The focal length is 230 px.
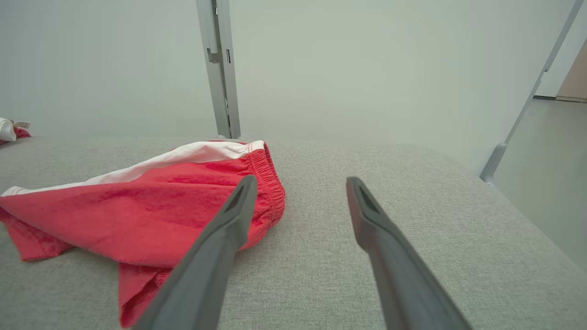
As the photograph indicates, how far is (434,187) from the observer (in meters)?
0.34

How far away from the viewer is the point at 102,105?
69.3 centimetres

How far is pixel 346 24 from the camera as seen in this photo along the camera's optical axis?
1.987 feet

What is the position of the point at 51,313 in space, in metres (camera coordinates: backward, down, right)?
(-0.167, 0.121, -0.195)

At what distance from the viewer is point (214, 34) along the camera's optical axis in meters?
0.61

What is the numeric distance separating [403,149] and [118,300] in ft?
1.56

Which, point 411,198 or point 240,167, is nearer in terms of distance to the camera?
point 240,167

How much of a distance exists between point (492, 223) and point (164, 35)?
810 mm

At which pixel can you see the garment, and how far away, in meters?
(137, 201), 0.191 meters

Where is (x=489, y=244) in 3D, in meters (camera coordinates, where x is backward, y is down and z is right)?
(-0.249, 0.092, 0.223)

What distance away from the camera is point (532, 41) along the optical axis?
63.0cm

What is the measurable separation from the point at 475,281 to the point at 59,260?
398 mm

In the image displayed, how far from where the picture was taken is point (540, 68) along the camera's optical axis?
2.198 ft

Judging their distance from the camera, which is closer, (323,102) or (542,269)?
(542,269)

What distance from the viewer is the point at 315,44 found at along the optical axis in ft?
2.07

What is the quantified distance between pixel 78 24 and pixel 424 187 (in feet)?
3.00

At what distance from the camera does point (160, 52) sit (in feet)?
2.05

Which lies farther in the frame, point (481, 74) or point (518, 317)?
point (481, 74)
